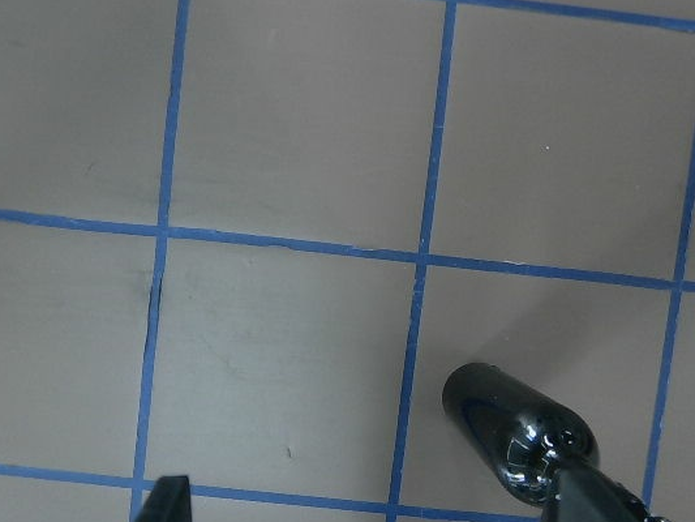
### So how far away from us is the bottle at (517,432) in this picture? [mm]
419 mm.

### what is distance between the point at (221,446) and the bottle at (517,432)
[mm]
278 mm.

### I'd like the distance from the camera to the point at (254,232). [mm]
550 mm.

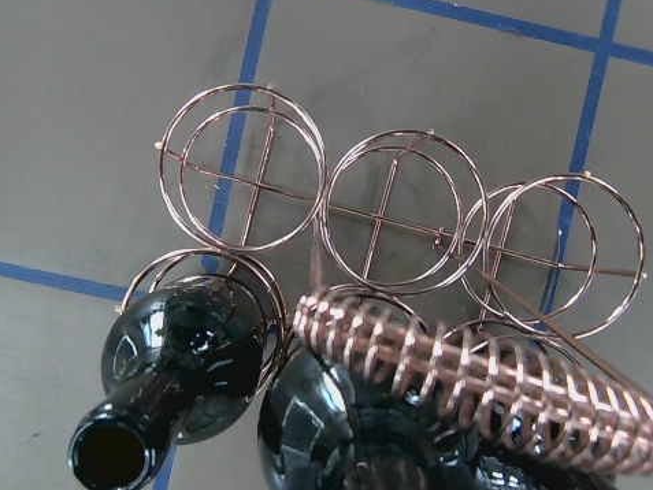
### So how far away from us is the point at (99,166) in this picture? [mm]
434 mm.

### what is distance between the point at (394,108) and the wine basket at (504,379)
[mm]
333 mm.

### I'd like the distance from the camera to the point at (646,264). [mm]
442 mm.

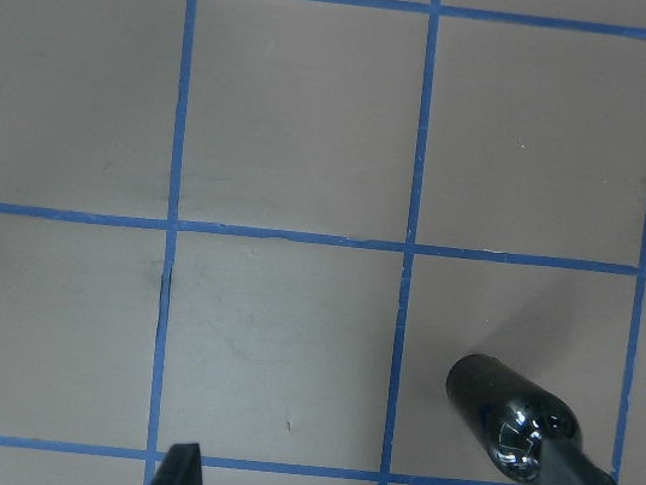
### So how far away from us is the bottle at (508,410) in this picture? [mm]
416 mm.

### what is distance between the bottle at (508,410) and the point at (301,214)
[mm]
265 mm.

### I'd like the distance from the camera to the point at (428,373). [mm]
567 mm.

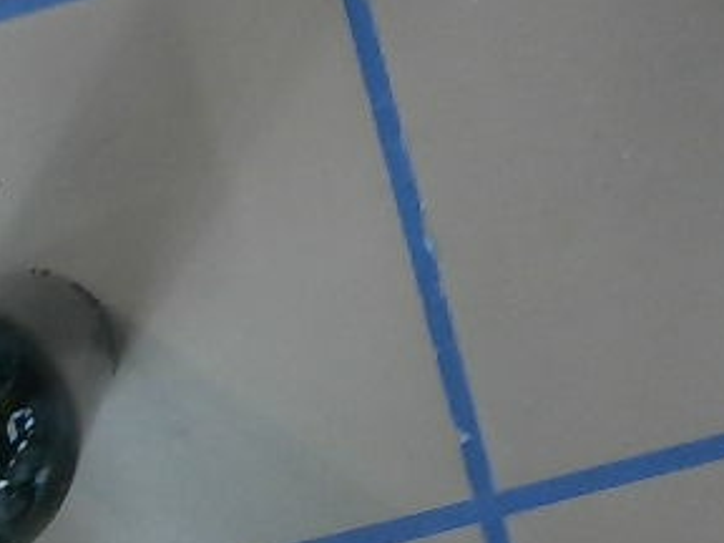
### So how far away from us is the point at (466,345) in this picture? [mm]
463 mm.

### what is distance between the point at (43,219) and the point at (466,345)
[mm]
171 mm.

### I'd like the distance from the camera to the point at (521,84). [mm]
455 mm.

